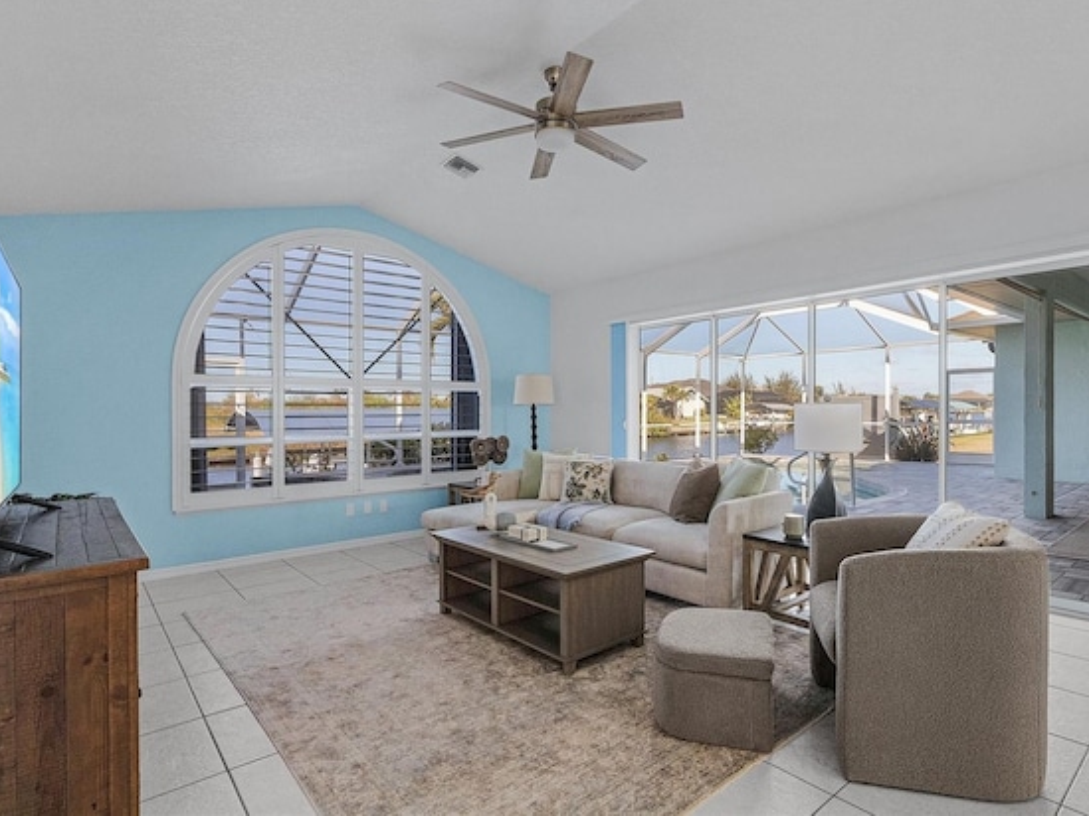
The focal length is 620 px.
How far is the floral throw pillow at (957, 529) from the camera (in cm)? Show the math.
Endpoints: (915, 531), (1010, 530)
True size ≈ 33.2 cm
Size in pixels = √((1010 - 915)² + (531 - 530)²) = 95 px
Depth = focal length × true size / size in pixels = 620 × 33.2 / 95 = 216.7 cm
